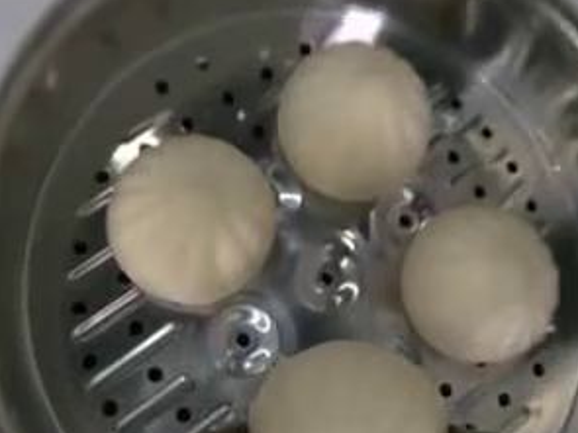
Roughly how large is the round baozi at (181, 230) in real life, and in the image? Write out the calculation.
Physical size: about 7.2 cm
Edges: (134, 278), (252, 161)
Size in pixels = sqrt((252 - 134)^2 + (278 - 161)^2) = 166 px
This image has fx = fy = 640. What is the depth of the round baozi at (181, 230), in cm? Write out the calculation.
Depth = focal length * physical size / size in pixels = 640 * 7.2 / 166 = 27.8 cm
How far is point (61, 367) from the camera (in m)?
0.29
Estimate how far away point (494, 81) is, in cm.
33.6
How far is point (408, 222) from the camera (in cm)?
32.8
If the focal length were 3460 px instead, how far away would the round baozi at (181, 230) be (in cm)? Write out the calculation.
Depth = focal length * physical size / size in pixels = 3460 * 7.2 / 166 = 150.1 cm
